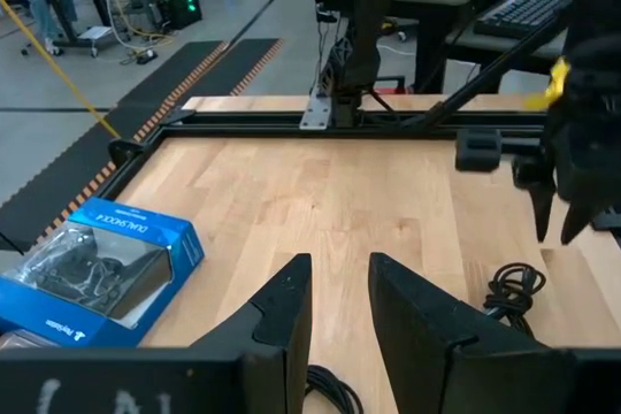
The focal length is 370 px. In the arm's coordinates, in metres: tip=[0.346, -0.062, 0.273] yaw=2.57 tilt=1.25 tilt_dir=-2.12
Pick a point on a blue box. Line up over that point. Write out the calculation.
Blue box: pixel (82, 277)
Where the gripper would land: below the picture
Offset right in the picture ≈ -0.271 m
Offset up in the picture ≈ 0.200 m
Picture right, in the arm's axes = (cos(yaw), sin(yaw)) = (cos(2.57), sin(2.57)) = (-0.841, 0.541)
Picture up, in the arm's axes = (-sin(yaw), cos(yaw)) = (-0.541, -0.841)
Move = offset right * picture right + offset up * picture up = -0.271 * (-0.841, 0.541) + 0.200 * (-0.541, -0.841) = (0.120, -0.315) m
Goal = tip + move = (0.346, -0.062) + (0.120, -0.315) = (0.466, -0.377) m
Distance to move = sqrt(0.120^2 + (-0.315)^2) = 0.337 m
Already lined up (within 0.02 m)? 0.337 >= 0.02, so no
